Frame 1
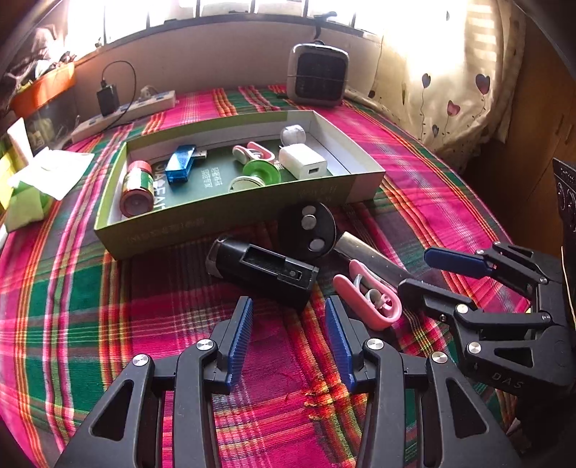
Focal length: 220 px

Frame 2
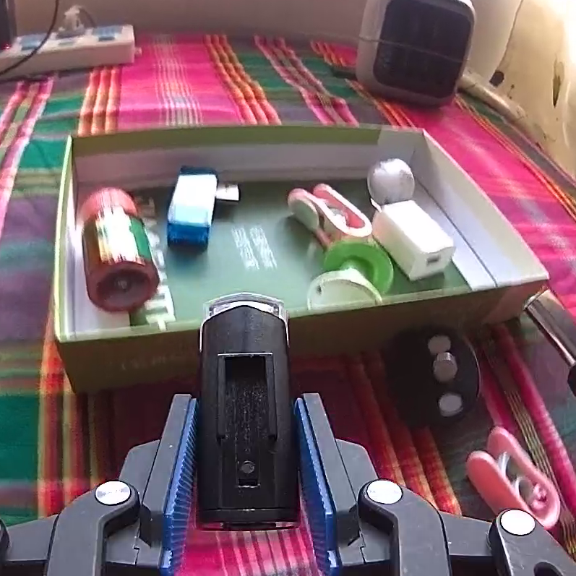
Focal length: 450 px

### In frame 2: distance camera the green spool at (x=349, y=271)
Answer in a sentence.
The distance between the lens and the green spool at (x=349, y=271) is 7.6in.

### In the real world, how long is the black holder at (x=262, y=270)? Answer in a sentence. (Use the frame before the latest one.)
Tip to tip, the black holder at (x=262, y=270) measures about 2.6in.

